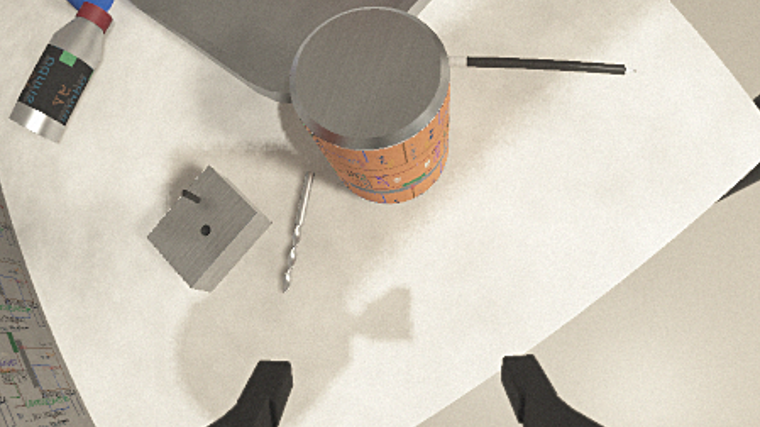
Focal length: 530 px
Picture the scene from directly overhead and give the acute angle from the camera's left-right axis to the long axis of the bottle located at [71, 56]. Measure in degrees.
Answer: 66 deg
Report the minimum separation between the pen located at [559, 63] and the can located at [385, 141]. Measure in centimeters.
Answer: 3.2 centimeters
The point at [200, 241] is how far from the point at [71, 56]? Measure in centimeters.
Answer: 18.7 centimeters
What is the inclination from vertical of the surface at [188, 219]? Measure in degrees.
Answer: 90 deg
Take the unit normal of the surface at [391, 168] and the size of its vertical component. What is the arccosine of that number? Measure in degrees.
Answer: 90 deg
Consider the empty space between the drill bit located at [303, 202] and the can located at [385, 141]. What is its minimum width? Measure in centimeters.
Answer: 1.4 centimeters
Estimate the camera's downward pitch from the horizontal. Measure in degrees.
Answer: 76 deg
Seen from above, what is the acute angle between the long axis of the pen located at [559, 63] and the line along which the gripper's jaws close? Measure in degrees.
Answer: 4 deg
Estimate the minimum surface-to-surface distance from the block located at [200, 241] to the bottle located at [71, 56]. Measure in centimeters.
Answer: 13.0 centimeters
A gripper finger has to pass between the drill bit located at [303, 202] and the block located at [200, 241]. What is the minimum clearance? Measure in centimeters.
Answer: 1.6 centimeters
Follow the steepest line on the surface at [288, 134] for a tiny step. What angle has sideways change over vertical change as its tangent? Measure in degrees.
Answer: 90 deg
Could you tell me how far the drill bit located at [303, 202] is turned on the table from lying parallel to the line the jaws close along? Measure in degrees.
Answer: 78 deg
